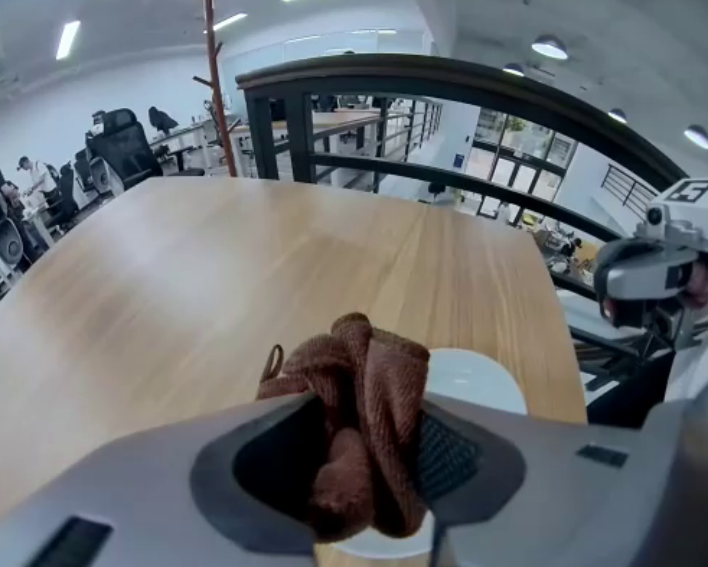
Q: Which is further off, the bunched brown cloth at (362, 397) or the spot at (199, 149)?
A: Looks like the spot at (199, 149).
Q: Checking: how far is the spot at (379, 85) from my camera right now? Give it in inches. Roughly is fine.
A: The spot at (379, 85) sits about 13 inches away.
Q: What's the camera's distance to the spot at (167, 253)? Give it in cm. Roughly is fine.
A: That's 29 centimeters.
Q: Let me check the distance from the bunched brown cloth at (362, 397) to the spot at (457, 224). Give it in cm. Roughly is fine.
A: Roughly 34 centimeters in a straight line.
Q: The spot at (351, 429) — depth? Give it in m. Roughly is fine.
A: Its depth is about 0.10 meters.
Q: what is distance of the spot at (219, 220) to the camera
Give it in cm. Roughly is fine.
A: 36 centimeters from the camera.
